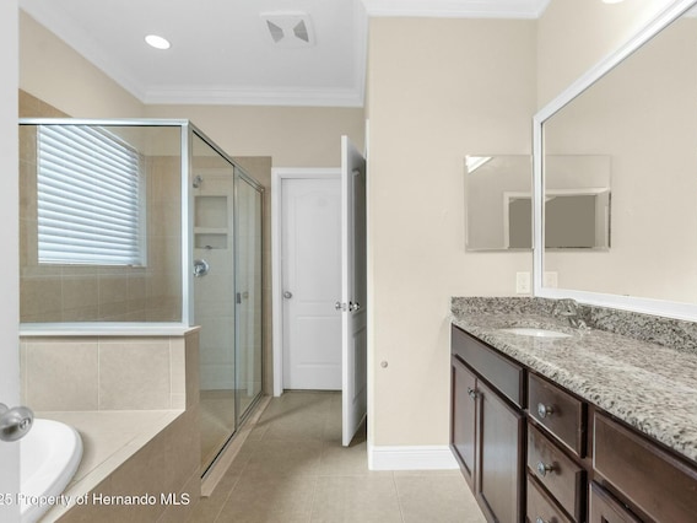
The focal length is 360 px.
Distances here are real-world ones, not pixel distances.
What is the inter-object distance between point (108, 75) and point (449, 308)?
3054 mm

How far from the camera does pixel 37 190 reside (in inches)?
74.8

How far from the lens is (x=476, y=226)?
2.05m

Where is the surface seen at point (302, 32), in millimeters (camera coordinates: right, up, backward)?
(-305, 1543, -2450)

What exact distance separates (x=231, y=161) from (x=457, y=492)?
245 centimetres

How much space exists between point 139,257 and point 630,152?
2433mm

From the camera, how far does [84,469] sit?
48.6 inches

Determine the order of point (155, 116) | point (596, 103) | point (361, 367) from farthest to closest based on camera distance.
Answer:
point (155, 116) → point (361, 367) → point (596, 103)

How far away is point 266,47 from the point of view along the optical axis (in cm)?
263

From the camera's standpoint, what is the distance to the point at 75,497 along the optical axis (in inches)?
42.4

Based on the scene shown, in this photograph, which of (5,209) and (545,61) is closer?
(5,209)

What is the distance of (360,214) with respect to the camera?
8.60 ft

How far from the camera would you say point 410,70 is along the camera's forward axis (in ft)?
6.81

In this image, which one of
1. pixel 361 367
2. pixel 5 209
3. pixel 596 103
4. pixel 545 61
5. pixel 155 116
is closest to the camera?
pixel 5 209

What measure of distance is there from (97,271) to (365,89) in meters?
2.21

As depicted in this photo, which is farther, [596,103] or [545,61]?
[545,61]

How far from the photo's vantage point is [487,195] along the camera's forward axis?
205 centimetres

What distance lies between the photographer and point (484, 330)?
153cm

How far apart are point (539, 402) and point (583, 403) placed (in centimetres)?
22

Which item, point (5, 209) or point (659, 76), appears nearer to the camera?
point (5, 209)

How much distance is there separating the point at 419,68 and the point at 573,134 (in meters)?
0.92

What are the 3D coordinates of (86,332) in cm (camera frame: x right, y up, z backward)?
(-120, -32, -170)

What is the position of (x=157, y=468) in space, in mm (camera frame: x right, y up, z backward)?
(-764, -831, -1482)
